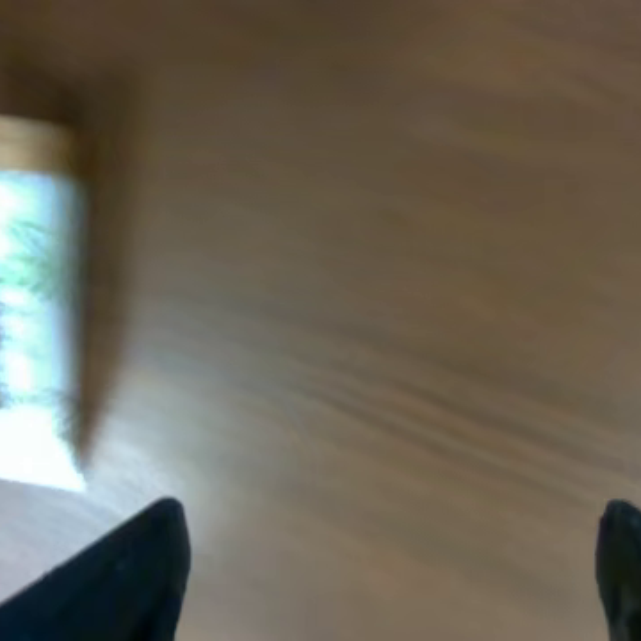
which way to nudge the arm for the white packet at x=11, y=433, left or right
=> Left
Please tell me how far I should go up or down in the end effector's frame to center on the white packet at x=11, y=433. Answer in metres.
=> Down by 0.119 metres
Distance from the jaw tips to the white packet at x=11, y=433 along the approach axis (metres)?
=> 0.189 metres
